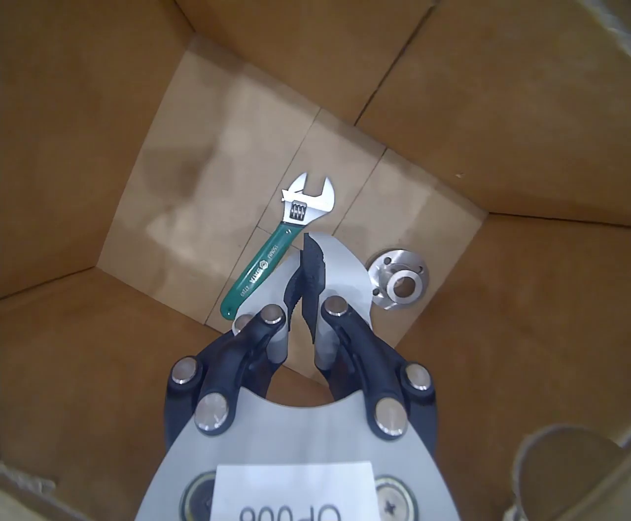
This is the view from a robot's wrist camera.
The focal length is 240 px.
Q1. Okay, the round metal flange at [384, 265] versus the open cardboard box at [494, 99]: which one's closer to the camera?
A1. Of the open cardboard box at [494, 99] and the round metal flange at [384, 265], the one nearer the lens is the open cardboard box.

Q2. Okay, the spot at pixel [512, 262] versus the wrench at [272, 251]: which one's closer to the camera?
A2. Of the wrench at [272, 251] and the spot at pixel [512, 262], the one nearer the lens is the spot at pixel [512, 262].

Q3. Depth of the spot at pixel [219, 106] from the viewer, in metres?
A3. The spot at pixel [219, 106] is at a depth of 0.184 metres.

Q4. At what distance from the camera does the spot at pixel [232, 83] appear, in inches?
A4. The estimated depth of the spot at pixel [232, 83] from the camera is 7.0 inches.

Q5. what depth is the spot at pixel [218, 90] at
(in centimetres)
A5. The z-distance from the camera to the spot at pixel [218, 90] is 18.1 centimetres.

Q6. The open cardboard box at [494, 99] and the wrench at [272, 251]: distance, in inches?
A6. Going straight from the open cardboard box at [494, 99] to the wrench at [272, 251] covers 6.5 inches.

